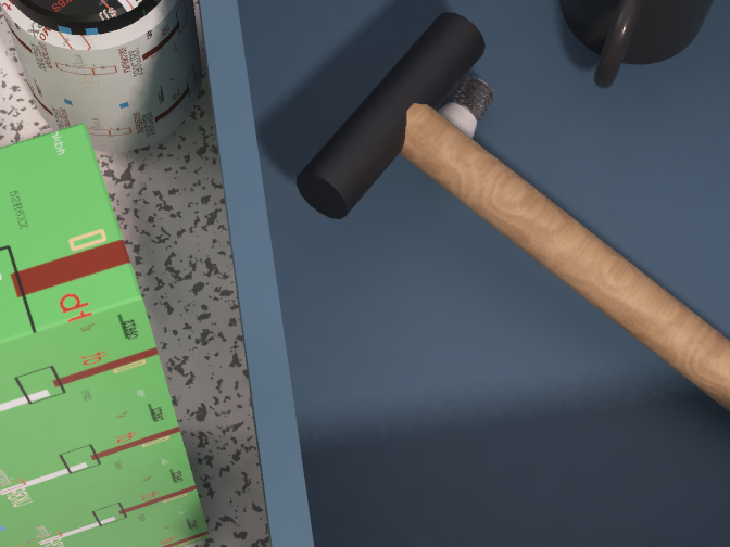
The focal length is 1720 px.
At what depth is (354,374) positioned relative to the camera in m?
0.77

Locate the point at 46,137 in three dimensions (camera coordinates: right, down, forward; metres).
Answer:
(-0.084, -0.036, 0.457)

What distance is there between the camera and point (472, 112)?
0.79 m

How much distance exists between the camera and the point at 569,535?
0.75 meters

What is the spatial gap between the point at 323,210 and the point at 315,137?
0.08m

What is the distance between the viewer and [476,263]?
0.79 meters

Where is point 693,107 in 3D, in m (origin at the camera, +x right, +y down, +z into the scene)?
(0.157, -0.079, 0.821)

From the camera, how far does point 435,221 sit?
0.80 meters

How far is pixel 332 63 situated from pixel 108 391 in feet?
1.15

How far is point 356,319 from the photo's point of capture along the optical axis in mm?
780

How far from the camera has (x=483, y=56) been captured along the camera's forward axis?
82.6 cm

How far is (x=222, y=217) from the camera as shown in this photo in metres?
0.80

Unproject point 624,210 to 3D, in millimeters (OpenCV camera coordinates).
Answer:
(121, -30, 802)

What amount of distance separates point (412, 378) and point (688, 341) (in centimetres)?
12.4

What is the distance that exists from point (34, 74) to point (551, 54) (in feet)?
0.81

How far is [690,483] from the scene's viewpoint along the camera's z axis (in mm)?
759

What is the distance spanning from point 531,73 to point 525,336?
0.437 ft
